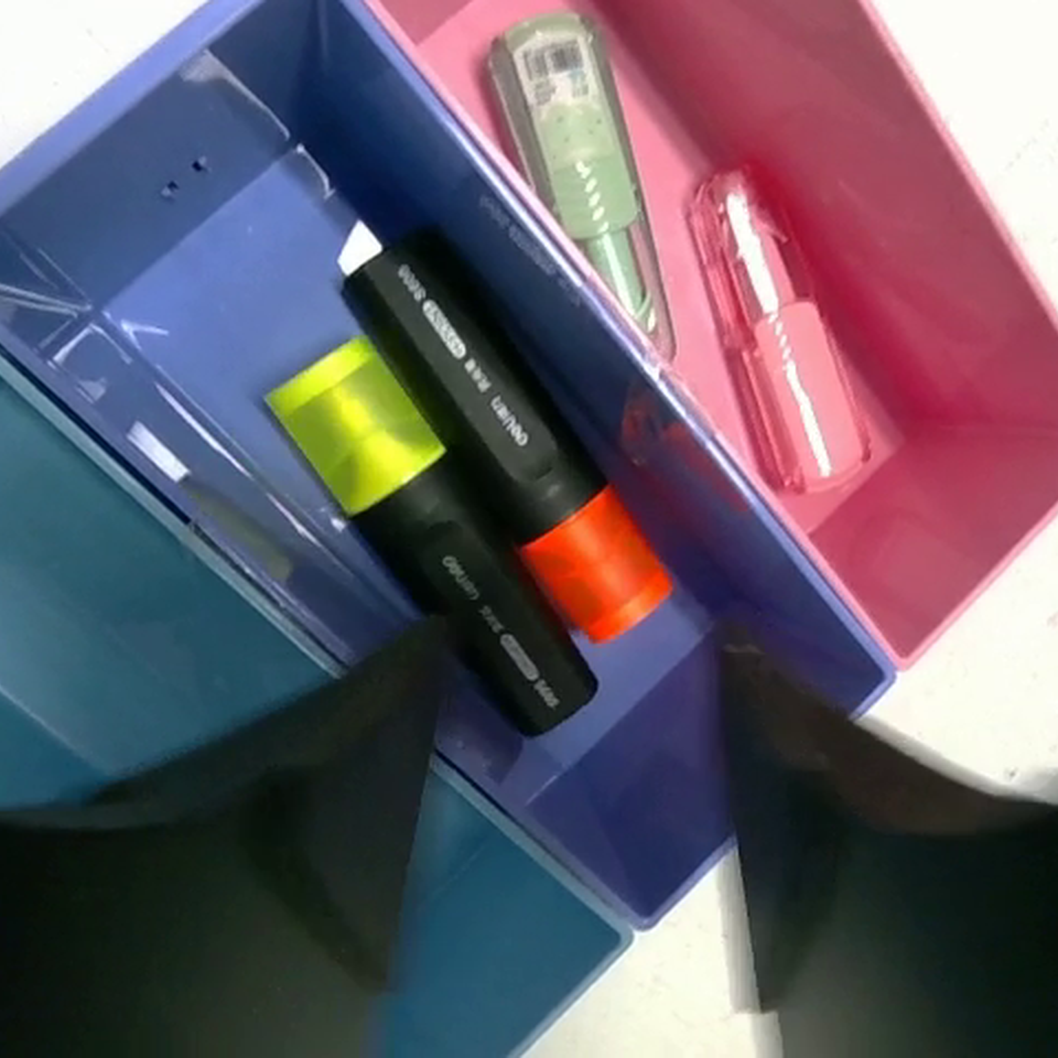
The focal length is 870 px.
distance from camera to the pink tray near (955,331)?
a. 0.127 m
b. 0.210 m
b
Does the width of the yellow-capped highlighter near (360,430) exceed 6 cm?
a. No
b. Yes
a
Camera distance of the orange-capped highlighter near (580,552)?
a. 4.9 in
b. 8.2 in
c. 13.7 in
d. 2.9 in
b
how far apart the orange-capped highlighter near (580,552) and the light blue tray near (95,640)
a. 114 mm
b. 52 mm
a
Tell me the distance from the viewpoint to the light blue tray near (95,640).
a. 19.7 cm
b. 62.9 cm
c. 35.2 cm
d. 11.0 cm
a
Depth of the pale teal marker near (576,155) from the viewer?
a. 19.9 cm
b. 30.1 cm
a
